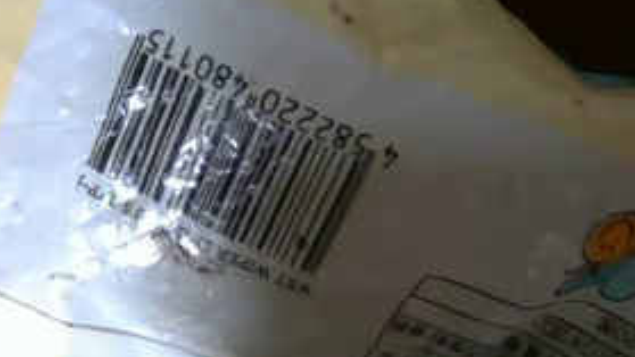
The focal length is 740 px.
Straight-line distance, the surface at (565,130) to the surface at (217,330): 41 mm.
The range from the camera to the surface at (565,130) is 70 mm.
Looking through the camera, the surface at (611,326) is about 77 mm away.
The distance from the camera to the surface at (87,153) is 73 mm.
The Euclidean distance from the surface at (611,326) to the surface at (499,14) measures 34 mm.
